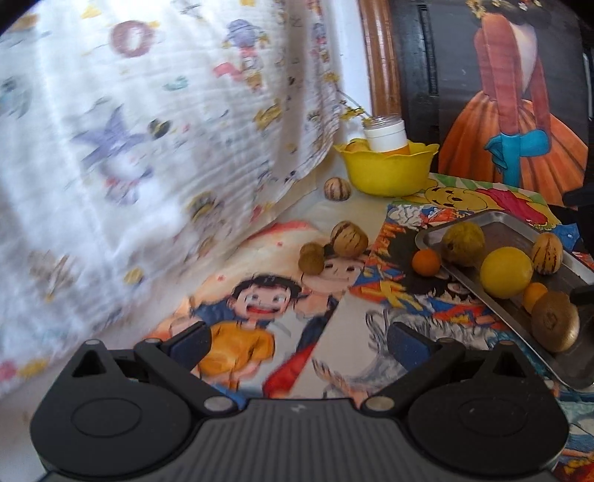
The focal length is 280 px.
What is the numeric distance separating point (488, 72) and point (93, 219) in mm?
982

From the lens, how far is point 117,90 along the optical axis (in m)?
0.125

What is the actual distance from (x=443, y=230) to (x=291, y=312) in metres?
0.249

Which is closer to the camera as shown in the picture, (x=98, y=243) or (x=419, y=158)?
(x=98, y=243)

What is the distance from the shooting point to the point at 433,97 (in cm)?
67.5

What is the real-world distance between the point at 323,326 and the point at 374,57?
625 mm

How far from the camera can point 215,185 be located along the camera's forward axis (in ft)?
0.732

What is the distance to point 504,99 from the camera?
1.856 feet

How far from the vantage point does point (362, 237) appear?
0.327 metres

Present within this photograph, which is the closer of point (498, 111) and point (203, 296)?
point (203, 296)

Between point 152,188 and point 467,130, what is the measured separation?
88.7cm

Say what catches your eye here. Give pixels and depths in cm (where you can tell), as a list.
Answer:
- cartoon-print cloth (149, 130): 15.4 cm
- dark painted panel (520, 93)
- white-capped jar (384, 137): 46.0 cm
- greenish fruit (463, 243): 26.8 cm
- kiwi (555, 326)
- yellow bowl (386, 171): 46.4 cm

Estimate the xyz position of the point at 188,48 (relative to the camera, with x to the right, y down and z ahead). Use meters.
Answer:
(-0.088, -0.166, 0.159)

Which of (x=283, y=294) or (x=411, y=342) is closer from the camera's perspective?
(x=411, y=342)

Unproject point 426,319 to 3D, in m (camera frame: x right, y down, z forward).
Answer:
(0.119, 0.058, 0.232)

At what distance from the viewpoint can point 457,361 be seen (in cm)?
7.8

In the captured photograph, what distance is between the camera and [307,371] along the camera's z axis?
199mm

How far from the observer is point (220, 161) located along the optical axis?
0.222m
